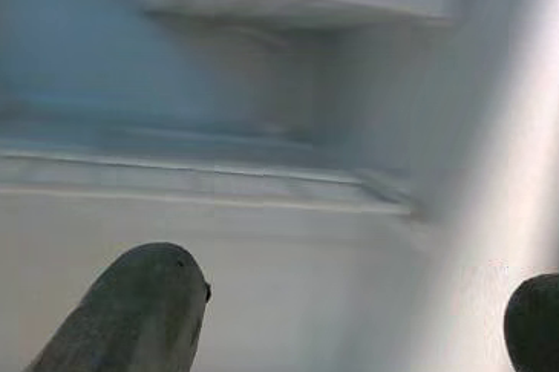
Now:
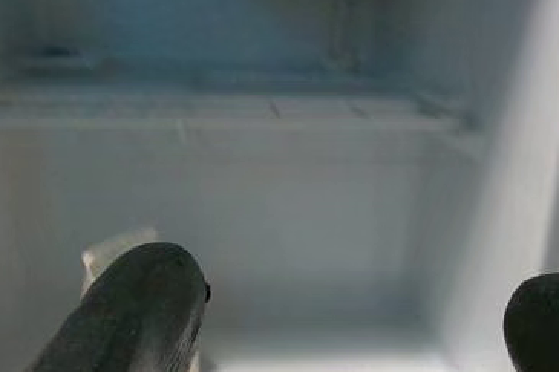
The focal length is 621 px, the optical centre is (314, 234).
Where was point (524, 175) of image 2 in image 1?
[488, 274]
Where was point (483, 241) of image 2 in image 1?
[434, 344]
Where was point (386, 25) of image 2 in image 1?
[329, 91]
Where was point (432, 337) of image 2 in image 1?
out of view
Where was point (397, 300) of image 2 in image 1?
out of view
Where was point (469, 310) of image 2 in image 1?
out of view
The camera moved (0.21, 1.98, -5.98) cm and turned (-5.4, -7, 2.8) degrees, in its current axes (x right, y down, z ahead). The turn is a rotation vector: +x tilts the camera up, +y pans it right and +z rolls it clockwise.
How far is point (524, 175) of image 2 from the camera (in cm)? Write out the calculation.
Match in image 1: (488, 274)
Lens distortion: small
With the camera's turn undone = (488, 274) rotated by (5.4, 7, -2.8) degrees = (573, 205)
Parallax in x = 573 - 524 = 49 px
Pixels from centre = 573 - 314 = 259 px
Depth = (focal length × move right - pixels from centre × move ahead) / parallax = (621 × 0.21 - 259 × (-5.98)) / 49 = (130.41 - (-1548.82)) / 49 = 1679.23 / 49 = 34.3 cm
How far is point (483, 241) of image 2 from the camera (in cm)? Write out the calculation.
Match in image 1: (434, 344)
Lens distortion: small
With the camera's turn undone = (434, 344) rotated by (5.4, 7, -2.8) degrees = (517, 279)
Parallax in y = 279 - 241 = 38 px
Pixels from centre = 279 - 234 = 45 px
Depth = (focal length × move down - pixels from centre × move ahead) / parallax = (621 × 1.98 - 45 × (-5.98)) / 38 = (1229.58 - (-269.1)) / 38 = 1498.68 / 38 = 39.4 cm
